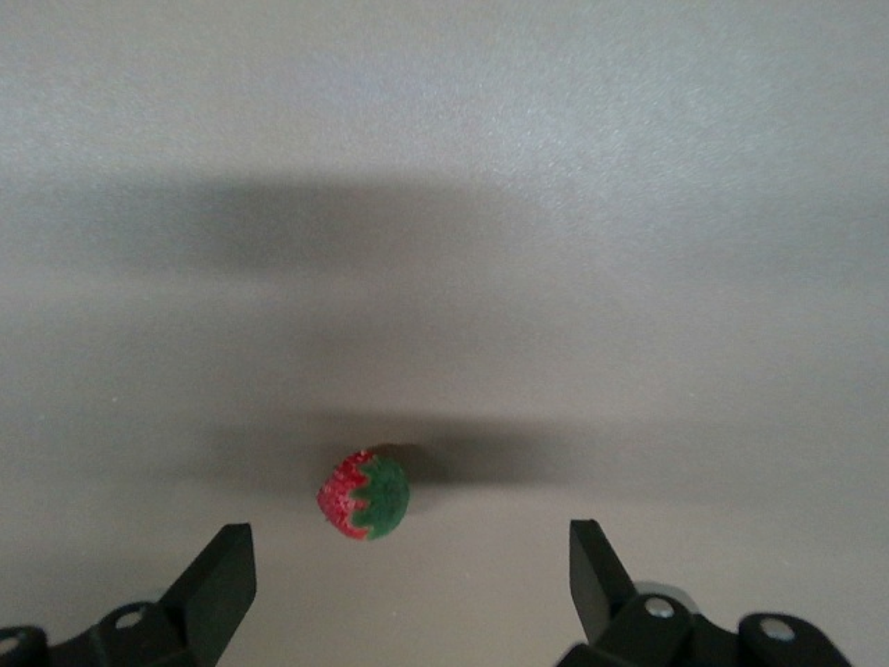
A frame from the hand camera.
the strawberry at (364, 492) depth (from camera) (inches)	8
